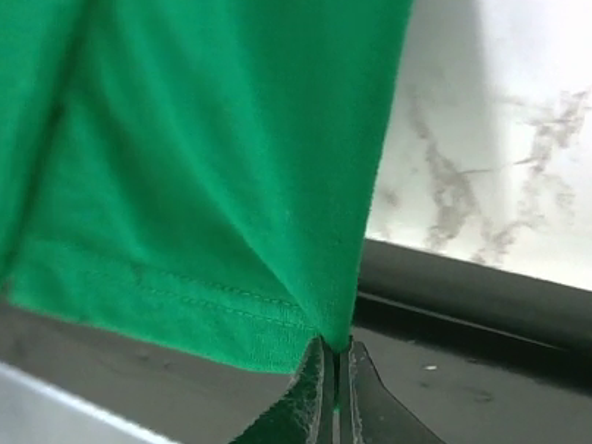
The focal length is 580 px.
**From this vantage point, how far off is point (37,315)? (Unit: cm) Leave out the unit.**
32.7

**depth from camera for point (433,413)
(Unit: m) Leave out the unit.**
0.211

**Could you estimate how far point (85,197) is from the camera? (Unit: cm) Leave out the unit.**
22.9

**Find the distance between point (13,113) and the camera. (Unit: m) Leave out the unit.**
0.227

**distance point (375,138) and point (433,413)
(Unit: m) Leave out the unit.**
0.114

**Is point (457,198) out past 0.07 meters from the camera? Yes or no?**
Yes

